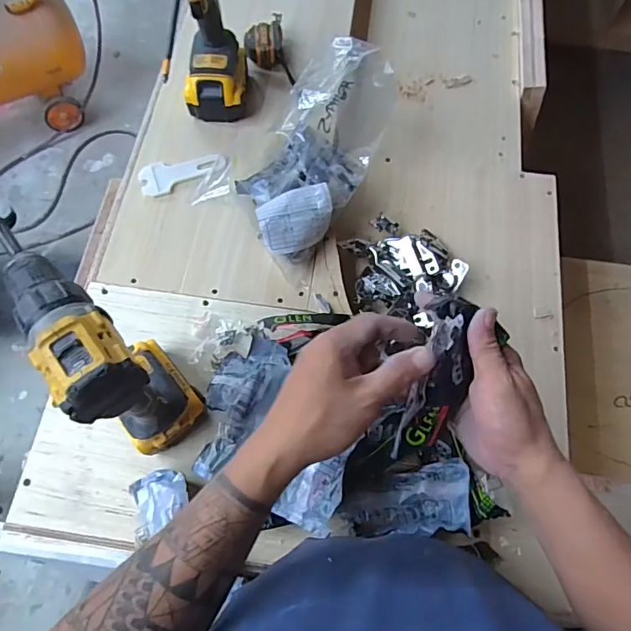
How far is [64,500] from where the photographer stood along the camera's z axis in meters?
0.522

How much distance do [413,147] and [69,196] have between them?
1401mm

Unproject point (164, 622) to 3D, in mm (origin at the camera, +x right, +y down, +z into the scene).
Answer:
(-96, 196, 303)

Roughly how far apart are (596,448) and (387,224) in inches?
20.97

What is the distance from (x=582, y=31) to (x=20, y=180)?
2238 mm

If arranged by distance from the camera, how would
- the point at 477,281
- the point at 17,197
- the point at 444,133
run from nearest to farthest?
1. the point at 477,281
2. the point at 444,133
3. the point at 17,197

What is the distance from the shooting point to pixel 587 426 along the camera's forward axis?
2.684 feet

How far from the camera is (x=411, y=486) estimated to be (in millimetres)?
499

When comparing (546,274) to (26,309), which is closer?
(26,309)

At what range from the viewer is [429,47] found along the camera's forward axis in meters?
0.835

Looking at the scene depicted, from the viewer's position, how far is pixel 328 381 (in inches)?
13.54

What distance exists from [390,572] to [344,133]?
57.0 cm

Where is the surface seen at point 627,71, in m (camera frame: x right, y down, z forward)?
(1.048, -0.820, 1.594)

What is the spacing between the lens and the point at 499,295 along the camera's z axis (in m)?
0.667

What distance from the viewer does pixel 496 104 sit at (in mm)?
785

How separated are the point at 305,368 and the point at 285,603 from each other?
0.160 meters

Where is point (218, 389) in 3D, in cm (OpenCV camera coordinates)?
(-10.9, 8.4, 53.6)

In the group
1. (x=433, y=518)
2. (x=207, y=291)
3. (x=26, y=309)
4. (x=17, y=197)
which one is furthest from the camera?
(x=17, y=197)

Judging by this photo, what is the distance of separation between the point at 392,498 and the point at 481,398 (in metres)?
0.183

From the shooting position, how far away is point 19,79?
5.007 feet

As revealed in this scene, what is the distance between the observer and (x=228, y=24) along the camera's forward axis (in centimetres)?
78.5

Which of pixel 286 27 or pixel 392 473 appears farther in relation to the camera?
pixel 286 27

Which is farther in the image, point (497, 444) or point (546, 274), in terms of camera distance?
point (546, 274)
